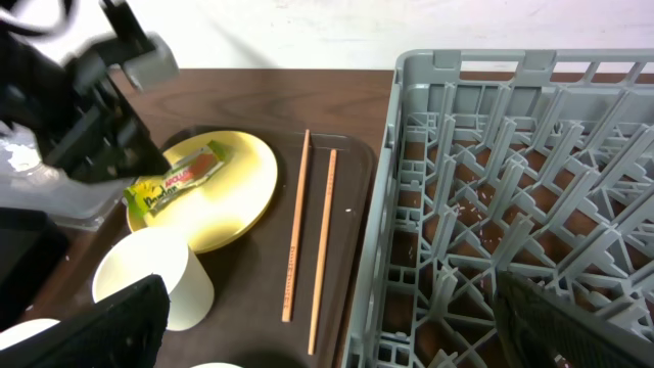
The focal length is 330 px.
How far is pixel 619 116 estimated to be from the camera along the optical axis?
13.71 inches

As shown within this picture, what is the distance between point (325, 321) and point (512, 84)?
33.2 centimetres

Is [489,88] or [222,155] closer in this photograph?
[489,88]

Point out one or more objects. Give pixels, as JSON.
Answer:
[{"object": "rack", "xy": [491, 184]}]

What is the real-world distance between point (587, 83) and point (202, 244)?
459 mm

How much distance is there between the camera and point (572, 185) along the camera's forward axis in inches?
11.01

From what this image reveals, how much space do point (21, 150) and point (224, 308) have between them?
1.344 ft

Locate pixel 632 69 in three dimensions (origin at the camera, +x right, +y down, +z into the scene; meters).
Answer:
(0.324, -0.119, 0.346)

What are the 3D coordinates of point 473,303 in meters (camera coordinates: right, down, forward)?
(0.129, 0.104, 0.283)

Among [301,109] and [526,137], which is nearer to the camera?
[526,137]

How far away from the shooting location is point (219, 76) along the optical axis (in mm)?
594

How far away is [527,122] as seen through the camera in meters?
0.40

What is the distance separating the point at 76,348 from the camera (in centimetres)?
6.3

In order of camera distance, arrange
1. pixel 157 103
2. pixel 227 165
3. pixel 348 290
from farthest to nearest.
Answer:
pixel 157 103, pixel 227 165, pixel 348 290

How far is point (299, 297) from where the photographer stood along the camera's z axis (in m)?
0.32

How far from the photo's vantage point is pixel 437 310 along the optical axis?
0.27 meters

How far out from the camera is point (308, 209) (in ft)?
1.24

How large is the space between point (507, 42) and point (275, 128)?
0.35m
